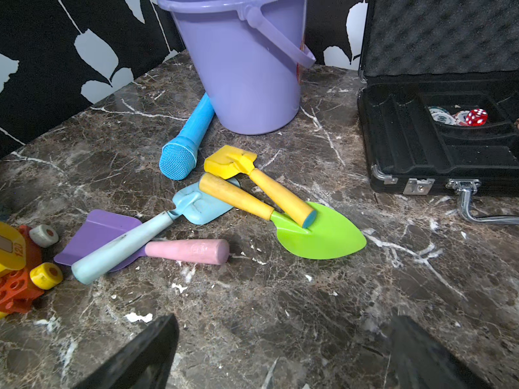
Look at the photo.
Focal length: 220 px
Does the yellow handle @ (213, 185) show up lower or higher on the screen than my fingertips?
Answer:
higher
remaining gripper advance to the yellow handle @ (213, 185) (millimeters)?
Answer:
approximately 194 millimeters
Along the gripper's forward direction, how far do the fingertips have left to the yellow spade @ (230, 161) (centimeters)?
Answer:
approximately 24.0 centimeters
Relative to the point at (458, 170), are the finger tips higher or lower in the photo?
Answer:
lower
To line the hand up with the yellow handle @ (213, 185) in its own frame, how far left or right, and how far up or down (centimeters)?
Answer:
8.8 centimeters left, then 2.1 centimeters down
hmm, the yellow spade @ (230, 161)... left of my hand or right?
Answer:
left
